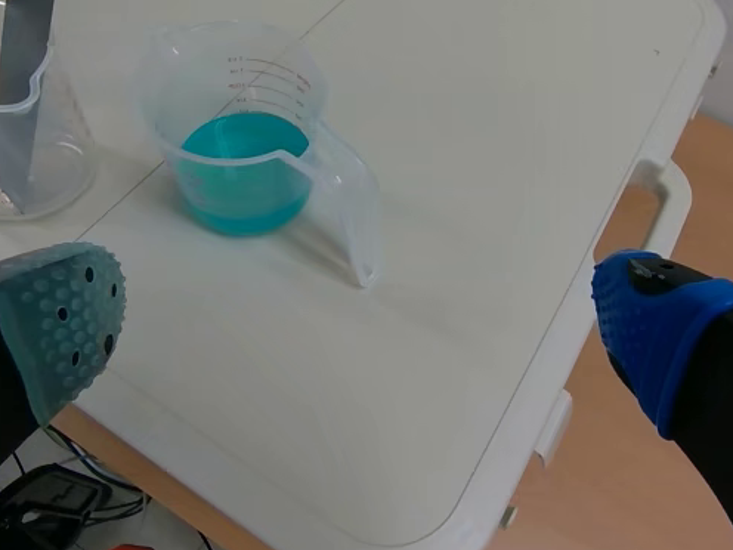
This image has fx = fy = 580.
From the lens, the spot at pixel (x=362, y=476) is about 0.287 m away.
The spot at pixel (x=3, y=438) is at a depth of 0.091 m.
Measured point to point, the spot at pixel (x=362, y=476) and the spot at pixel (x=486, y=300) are 0.121 m apart.
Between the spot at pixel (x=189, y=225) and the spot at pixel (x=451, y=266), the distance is 0.157 m.
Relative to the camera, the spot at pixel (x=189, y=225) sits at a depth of 0.350 m.
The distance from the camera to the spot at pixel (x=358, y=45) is 0.429 m.
